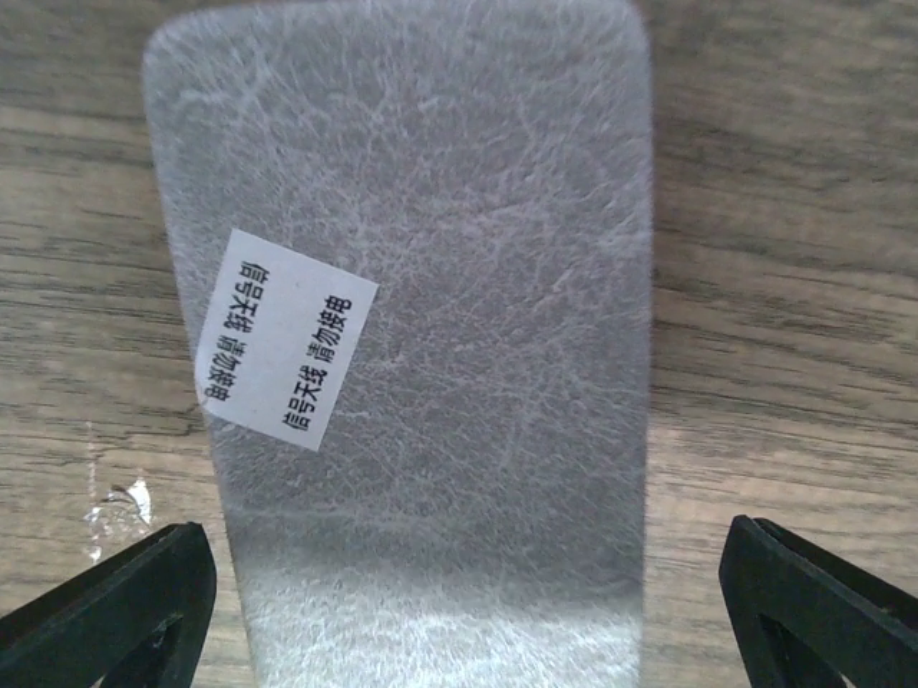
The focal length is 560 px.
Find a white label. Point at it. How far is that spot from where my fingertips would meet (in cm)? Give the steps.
Where the fingertips would meet: at (468, 553), depth ≈ 9.5 cm
White label: at (284, 321), depth ≈ 7.3 cm
Forward = object depth − fingertip depth = 7.3 − 9.5 = -2.2 cm
Right of the fingertips ≈ -2.4 cm
Down from the fingertips ≈ -3.8 cm
Straight-line distance = √(forward² + right² + down²) = √((-2.2)² + (-2.4)² + (-3.8)²) = 5.0 cm
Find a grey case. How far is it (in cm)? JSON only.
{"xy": [448, 151], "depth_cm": 6.9}
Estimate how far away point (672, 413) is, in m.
0.119
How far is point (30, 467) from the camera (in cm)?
11.8
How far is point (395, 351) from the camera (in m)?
0.075
